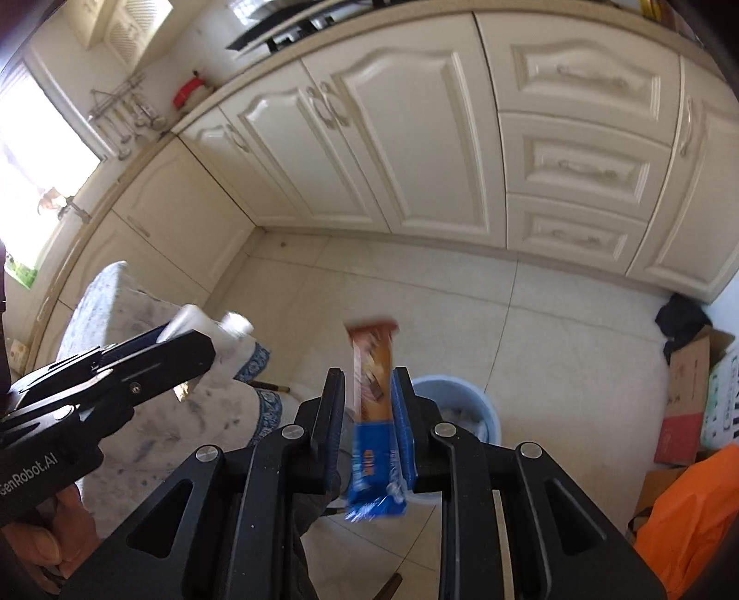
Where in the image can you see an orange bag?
(693, 508)

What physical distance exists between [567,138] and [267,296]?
1121mm

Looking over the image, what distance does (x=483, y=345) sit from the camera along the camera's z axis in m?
0.708

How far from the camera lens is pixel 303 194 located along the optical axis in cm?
94.4

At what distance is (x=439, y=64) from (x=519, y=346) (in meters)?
0.680

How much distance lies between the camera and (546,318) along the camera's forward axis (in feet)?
2.182

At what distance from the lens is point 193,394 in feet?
0.832

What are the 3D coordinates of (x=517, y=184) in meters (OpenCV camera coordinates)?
(0.349, -0.267, 0.535)

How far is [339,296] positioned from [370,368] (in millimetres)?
868

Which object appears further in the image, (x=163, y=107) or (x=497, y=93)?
(x=163, y=107)

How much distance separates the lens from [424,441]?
7.7 centimetres

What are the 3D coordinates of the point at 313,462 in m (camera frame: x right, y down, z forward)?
(-0.014, 0.044, 0.070)

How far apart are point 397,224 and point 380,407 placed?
842mm

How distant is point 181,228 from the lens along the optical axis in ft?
3.249

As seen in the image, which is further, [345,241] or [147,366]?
[345,241]

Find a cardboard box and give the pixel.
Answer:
(693, 369)

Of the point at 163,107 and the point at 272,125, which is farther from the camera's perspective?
the point at 163,107

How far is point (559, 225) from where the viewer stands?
564 millimetres

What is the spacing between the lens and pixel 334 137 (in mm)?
647

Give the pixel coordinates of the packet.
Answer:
[229, 327]
